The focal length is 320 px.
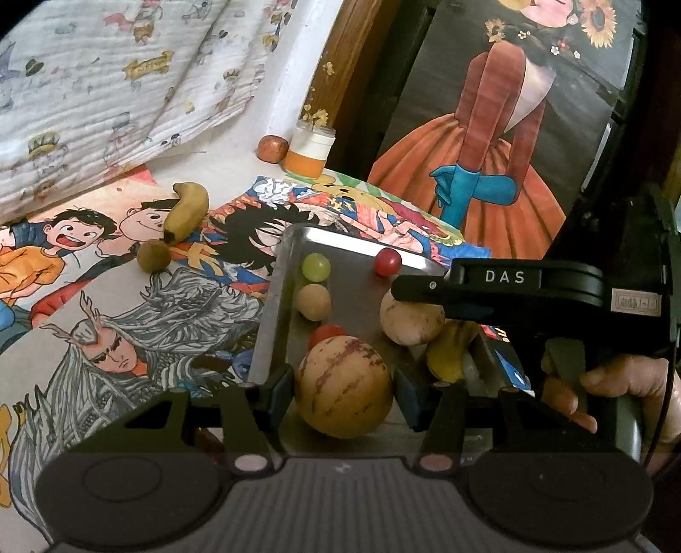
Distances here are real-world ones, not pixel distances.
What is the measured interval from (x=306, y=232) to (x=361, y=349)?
9.30 inches

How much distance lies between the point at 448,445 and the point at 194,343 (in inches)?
6.44

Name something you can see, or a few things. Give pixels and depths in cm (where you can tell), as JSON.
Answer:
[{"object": "yellow banana", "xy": [447, 357], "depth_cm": 22.2}, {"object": "cherry tomato", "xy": [387, 262], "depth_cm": 33.0}, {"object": "tan ball-shaped fruit", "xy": [314, 301], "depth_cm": 23.4}, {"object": "small brown fruit", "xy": [153, 255], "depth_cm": 20.8}, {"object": "orange band", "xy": [305, 166]}, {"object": "reddish fruit", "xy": [273, 148], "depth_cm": 57.8}]

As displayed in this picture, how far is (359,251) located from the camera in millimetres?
370

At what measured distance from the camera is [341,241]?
0.366 m

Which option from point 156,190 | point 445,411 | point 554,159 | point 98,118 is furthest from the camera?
point 554,159

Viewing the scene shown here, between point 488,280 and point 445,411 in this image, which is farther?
point 488,280

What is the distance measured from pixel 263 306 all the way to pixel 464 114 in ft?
2.574

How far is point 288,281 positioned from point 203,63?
0.338 meters

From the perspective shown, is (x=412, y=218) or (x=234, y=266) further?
(x=412, y=218)

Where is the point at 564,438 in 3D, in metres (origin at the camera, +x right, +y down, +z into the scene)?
(0.054, 0.035, 0.057)

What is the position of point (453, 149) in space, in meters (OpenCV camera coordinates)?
(0.300, -0.397, 0.761)

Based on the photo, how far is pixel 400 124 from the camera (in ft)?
2.501

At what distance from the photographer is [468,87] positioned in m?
0.664

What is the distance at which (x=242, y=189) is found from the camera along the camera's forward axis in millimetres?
429

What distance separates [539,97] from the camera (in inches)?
24.30

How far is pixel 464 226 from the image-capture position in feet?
2.808

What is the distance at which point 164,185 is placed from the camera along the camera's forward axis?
1.162ft
